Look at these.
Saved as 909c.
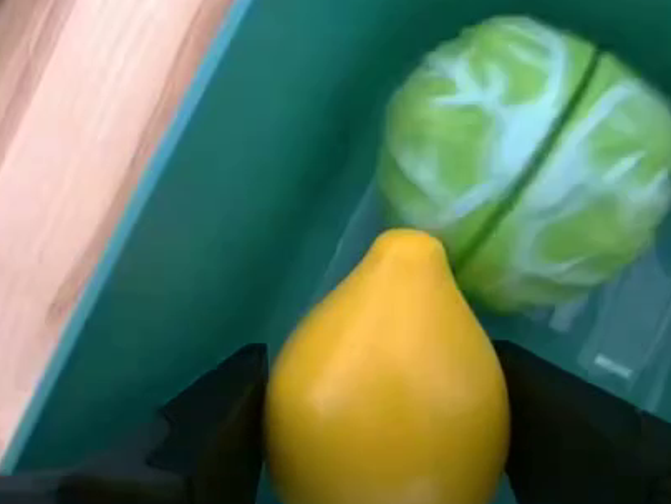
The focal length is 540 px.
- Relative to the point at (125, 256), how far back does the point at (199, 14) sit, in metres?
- 0.070 meters
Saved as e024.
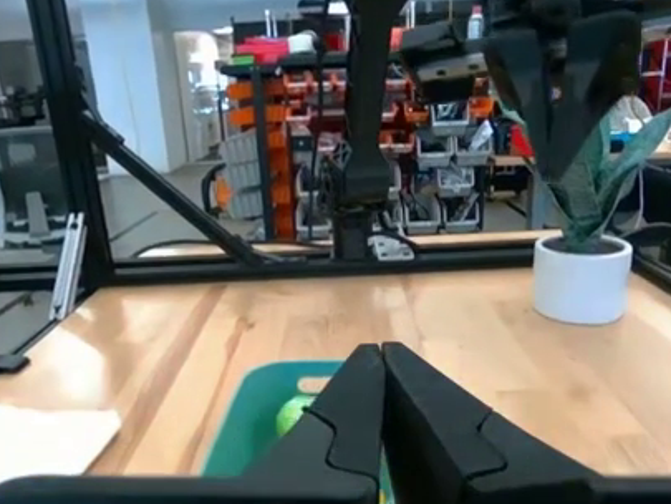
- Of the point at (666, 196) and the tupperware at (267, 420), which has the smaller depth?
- the tupperware at (267, 420)
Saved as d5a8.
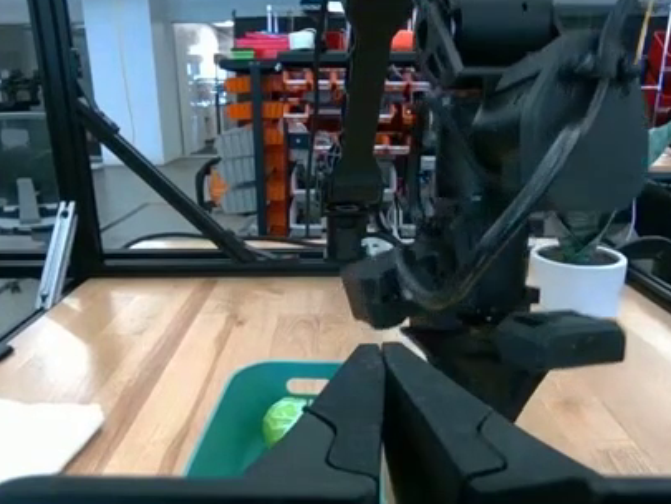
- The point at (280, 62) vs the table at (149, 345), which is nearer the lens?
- the table at (149, 345)
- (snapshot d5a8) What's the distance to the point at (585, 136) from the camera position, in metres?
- 0.234 meters
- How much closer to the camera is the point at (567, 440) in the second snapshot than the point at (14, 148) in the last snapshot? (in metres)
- 2.499 meters
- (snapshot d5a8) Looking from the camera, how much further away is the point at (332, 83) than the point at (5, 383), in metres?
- 1.626 meters
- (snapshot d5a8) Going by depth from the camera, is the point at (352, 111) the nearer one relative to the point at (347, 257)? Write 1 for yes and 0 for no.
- 1
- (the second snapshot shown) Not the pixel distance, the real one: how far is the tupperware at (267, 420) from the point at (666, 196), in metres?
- 2.813 meters
